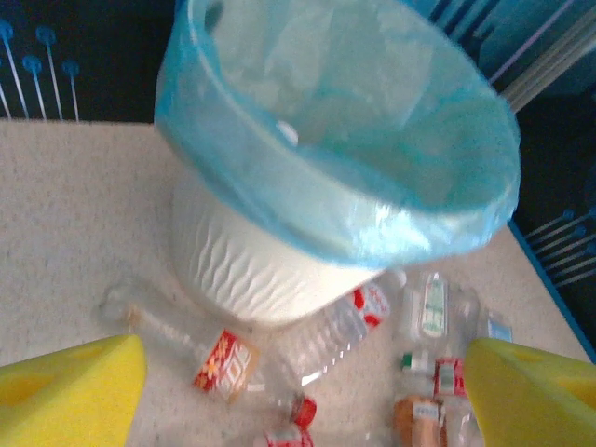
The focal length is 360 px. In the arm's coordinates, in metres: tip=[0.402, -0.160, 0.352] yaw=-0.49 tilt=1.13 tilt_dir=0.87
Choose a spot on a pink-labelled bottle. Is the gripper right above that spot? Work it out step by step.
Pink-labelled bottle: at (222, 363)
Spot straight below the gripper: (164, 439)
Offset right in the image: about 0.034 m
Offset up in the image: about 0.061 m
Image right, in the arm's axes = (cos(yaw), sin(yaw)) = (cos(-0.49), sin(-0.49)) = (0.882, -0.471)
Image up, in the arm's axes = (-sin(yaw), cos(yaw)) = (0.471, 0.882)
Move = offset right * image right + offset up * image up = 0.034 * (0.882, -0.471) + 0.061 * (0.471, 0.882) = (0.059, 0.038) m
Goal = tip + move = (0.402, -0.160) + (0.059, 0.038) = (0.461, -0.122) m
Length of the move = sqrt(0.059^2 + 0.038^2) = 0.070 m
Lined up (within 0.02 m)? 0.070 >= 0.02, so no
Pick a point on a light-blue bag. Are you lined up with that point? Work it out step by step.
Light-blue bag: at (400, 172)
Spot straight below the gripper: (164, 439)
Offset right in the image: about 0.151 m
Offset up in the image: about 0.214 m
Image right, in the arm's axes = (cos(yaw), sin(yaw)) = (cos(-0.49), sin(-0.49)) = (0.882, -0.471)
Image up, in the arm's axes = (-sin(yaw), cos(yaw)) = (0.471, 0.882)
Move = offset right * image right + offset up * image up = 0.151 * (0.882, -0.471) + 0.214 * (0.471, 0.882) = (0.234, 0.118) m
Goal = tip + move = (0.402, -0.160) + (0.234, 0.118) = (0.636, -0.042) m
Length of the move = sqrt(0.234^2 + 0.118^2) = 0.262 m
Lined up (within 0.02 m)? 0.262 >= 0.02, so no
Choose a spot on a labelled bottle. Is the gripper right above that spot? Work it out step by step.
Labelled bottle: at (313, 345)
Spot straight below the gripper: (164, 439)
Offset right in the image: about 0.141 m
Offset up in the image: about 0.098 m
Image right, in the arm's axes = (cos(yaw), sin(yaw)) = (cos(-0.49), sin(-0.49)) = (0.882, -0.471)
Image up, in the arm's axes = (-sin(yaw), cos(yaw)) = (0.471, 0.882)
Move = offset right * image right + offset up * image up = 0.141 * (0.882, -0.471) + 0.098 * (0.471, 0.882) = (0.171, 0.020) m
Goal = tip + move = (0.402, -0.160) + (0.171, 0.020) = (0.573, -0.140) m
Length of the move = sqrt(0.171^2 + 0.020^2) = 0.172 m
Lined up (within 0.02 m)? 0.172 >= 0.02, so no
